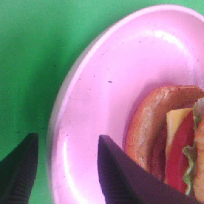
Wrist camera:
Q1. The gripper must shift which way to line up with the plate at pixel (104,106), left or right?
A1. right

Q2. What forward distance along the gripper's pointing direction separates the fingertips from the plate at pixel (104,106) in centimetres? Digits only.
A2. 4.3

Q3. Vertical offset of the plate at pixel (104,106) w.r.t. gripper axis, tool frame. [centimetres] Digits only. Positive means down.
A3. -0.7

